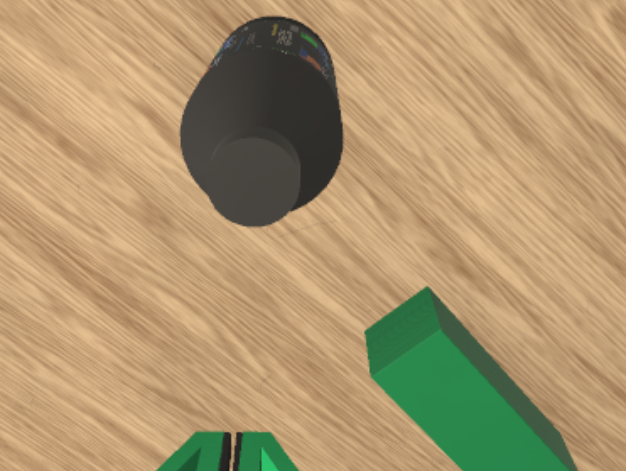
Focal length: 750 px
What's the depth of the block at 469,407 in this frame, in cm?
~40.3 cm
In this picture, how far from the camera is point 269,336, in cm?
~44.2 cm
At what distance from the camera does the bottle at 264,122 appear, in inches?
~9.8 in
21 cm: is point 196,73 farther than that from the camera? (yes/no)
yes
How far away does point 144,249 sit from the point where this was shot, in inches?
~16.5 in
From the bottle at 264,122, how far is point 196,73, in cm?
~14.5 cm
